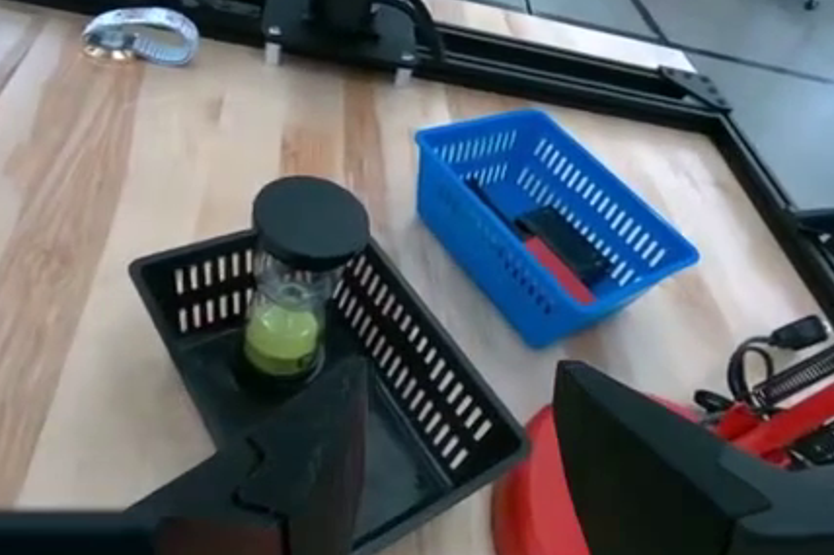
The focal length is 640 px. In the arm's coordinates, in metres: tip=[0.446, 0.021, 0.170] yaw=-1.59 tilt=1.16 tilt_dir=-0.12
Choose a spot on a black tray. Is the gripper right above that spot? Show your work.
Black tray: at (447, 441)
Spot straight below the gripper: below the picture
Offset right in the picture ≈ 0.050 m
Offset up in the picture ≈ 0.091 m
Picture right, in the arm's axes = (cos(yaw), sin(yaw)) = (cos(-1.59), sin(-1.59)) = (-0.019, -1.000)
Picture up, in the arm's axes = (-sin(yaw), cos(yaw)) = (1.000, -0.019)
Move = offset right * picture right + offset up * picture up = 0.050 * (-0.019, -1.000) + 0.091 * (1.000, -0.019) = (0.090, -0.052) m
Goal = tip + move = (0.446, 0.021) + (0.090, -0.052) = (0.536, -0.031) m
Length of the move = sqrt(0.090^2 + (-0.052)^2) = 0.104 m
Lined up (within 0.02 m)? 0.104 >= 0.02, so no
